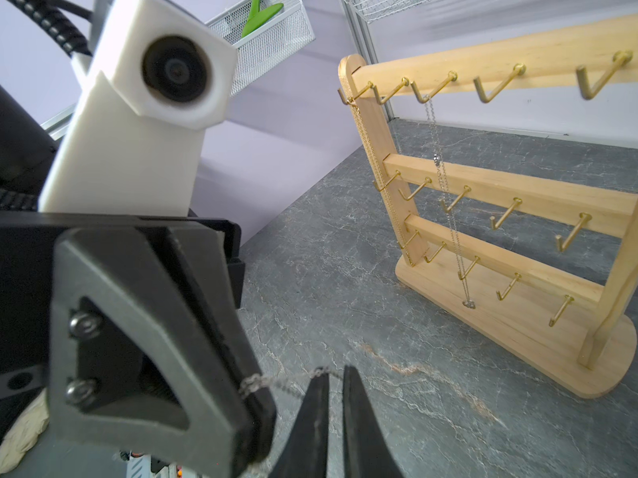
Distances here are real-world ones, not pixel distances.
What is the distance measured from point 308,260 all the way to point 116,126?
0.460m

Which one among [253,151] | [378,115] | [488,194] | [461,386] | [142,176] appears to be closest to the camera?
[142,176]

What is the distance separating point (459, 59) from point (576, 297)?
0.200 metres

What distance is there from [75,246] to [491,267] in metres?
0.307

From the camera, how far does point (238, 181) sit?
2.274 feet

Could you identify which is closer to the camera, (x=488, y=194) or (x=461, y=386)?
(x=488, y=194)

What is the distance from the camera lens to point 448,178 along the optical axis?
0.756 ft

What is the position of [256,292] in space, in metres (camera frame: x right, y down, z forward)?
(-0.123, 0.100, 0.551)

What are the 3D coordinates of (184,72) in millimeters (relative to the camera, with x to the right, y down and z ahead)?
(-41, -47, 83)

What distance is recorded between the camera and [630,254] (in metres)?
0.148

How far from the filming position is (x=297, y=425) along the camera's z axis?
0.227ft

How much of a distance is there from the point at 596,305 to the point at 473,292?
129 millimetres

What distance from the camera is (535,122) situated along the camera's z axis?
468 mm

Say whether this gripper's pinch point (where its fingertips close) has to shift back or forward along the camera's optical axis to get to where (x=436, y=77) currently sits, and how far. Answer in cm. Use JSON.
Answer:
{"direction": "forward", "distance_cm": 8.0}

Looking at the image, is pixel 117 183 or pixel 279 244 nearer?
pixel 117 183

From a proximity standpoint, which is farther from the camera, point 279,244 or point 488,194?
point 279,244

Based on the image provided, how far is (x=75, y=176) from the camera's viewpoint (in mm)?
89

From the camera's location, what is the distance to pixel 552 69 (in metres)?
0.127

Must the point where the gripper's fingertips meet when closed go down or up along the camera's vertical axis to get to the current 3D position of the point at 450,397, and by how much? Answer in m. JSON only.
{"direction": "down", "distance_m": 0.109}

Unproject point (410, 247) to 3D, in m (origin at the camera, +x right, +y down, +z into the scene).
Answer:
(0.122, 0.011, 0.352)

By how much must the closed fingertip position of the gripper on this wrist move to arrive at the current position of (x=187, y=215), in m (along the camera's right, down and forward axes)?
(-0.061, -0.058, 0.020)

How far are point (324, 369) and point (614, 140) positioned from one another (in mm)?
542

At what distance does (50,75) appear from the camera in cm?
48.3

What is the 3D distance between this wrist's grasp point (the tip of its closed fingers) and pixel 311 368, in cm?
31.2

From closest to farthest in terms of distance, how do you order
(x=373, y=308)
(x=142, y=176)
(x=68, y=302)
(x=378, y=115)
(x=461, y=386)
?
(x=68, y=302) → (x=142, y=176) → (x=378, y=115) → (x=461, y=386) → (x=373, y=308)

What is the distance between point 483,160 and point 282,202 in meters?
0.500

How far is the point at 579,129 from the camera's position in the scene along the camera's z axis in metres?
0.420
